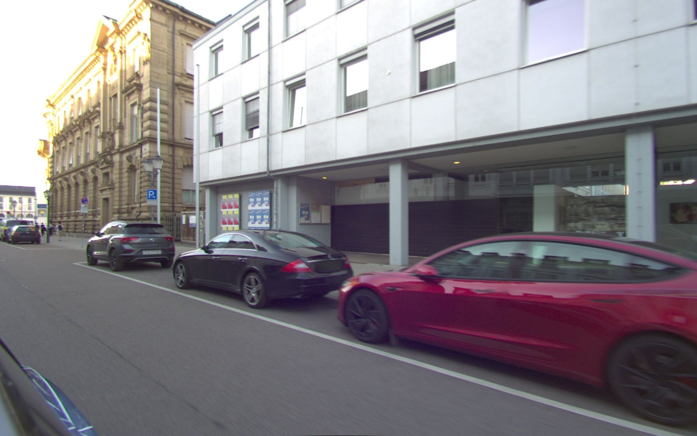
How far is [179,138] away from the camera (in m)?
27.8

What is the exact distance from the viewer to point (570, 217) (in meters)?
11.1

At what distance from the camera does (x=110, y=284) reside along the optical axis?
9.01 meters

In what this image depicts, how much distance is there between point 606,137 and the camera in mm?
8897

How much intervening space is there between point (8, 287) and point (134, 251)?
3.13 m

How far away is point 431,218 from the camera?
1419 centimetres

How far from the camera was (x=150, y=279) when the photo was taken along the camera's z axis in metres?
9.86

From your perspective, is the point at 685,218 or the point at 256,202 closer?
the point at 685,218

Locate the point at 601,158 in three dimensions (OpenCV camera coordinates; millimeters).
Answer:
(7941, -1728, 11114)

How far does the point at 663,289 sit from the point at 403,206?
9.32 m

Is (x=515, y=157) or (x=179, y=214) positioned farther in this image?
(x=179, y=214)

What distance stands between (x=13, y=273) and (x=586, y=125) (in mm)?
16042

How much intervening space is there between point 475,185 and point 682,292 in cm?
1358

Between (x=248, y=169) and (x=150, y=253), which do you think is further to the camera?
(x=248, y=169)

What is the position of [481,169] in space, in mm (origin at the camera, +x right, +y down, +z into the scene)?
(5212, -1734, 13582)

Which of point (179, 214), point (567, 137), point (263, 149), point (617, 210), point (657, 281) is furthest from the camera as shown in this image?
point (179, 214)

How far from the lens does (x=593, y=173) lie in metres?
14.3

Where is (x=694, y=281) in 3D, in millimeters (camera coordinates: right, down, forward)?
(2698, 479, 2783)

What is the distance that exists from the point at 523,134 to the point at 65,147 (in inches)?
2042

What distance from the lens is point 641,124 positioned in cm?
786

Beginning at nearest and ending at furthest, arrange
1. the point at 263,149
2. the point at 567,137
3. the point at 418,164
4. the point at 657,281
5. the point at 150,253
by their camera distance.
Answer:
the point at 657,281
the point at 567,137
the point at 150,253
the point at 418,164
the point at 263,149

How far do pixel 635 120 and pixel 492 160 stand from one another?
4.42 meters

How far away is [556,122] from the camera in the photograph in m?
8.63
